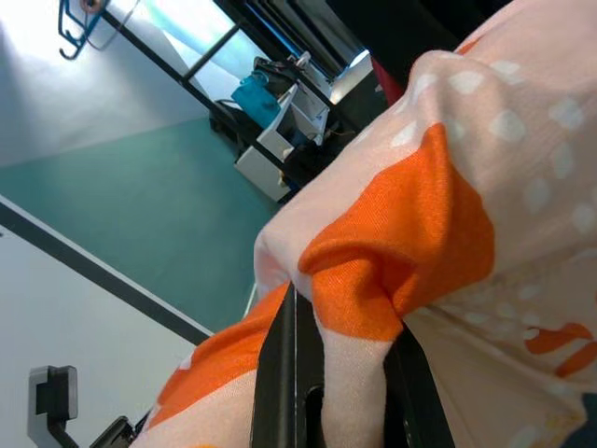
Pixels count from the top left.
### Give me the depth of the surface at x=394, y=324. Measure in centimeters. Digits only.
6.6

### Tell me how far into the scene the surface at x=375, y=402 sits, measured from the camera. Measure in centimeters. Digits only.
6.2

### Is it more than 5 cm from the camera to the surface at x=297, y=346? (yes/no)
Yes.

